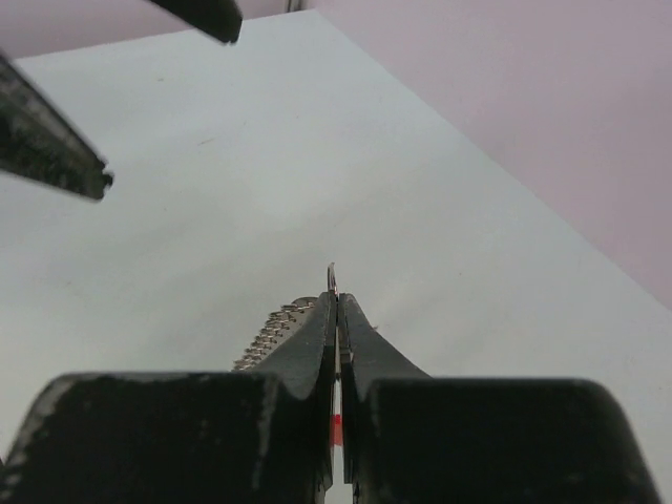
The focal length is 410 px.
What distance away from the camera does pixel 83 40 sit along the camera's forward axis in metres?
0.619

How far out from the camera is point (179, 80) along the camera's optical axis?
1.937 feet

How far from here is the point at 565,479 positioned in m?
0.029

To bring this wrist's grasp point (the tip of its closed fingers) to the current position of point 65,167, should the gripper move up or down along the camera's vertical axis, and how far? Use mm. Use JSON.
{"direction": "up", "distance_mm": 39}

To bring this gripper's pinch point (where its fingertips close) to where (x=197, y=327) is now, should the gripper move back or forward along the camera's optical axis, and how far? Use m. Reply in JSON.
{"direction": "forward", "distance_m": 0.249}

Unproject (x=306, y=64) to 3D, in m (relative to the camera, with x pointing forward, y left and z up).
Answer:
(0.693, 0.059, 0.322)

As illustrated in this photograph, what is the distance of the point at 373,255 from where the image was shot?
0.500 meters

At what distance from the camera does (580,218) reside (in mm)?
615

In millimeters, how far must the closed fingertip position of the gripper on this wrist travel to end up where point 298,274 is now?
313

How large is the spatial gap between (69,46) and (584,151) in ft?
2.526

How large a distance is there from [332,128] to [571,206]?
1.247ft

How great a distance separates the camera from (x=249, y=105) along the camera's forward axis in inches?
23.54

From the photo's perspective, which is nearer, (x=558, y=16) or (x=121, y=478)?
(x=121, y=478)

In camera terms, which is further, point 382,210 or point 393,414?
point 382,210

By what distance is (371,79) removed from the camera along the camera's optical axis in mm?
716

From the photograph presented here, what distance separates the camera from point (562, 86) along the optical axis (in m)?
0.553

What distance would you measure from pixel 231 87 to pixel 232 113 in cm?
6.1

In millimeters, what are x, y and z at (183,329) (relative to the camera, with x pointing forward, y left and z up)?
(394, 152, -72)

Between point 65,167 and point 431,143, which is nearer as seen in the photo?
point 65,167

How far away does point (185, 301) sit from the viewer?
410 mm

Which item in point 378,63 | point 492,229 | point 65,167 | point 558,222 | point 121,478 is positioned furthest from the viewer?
point 378,63

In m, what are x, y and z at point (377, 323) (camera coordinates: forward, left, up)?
(0.448, -0.040, -0.075)

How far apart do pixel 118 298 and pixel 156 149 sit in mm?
209

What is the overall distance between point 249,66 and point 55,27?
0.905ft

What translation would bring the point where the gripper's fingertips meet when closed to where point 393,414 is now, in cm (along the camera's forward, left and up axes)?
(-11.7, -0.5, 0.4)

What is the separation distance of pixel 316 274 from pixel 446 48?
444 mm

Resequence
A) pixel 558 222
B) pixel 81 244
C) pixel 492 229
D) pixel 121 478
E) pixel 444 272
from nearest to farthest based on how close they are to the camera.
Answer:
pixel 121 478 → pixel 81 244 → pixel 444 272 → pixel 492 229 → pixel 558 222
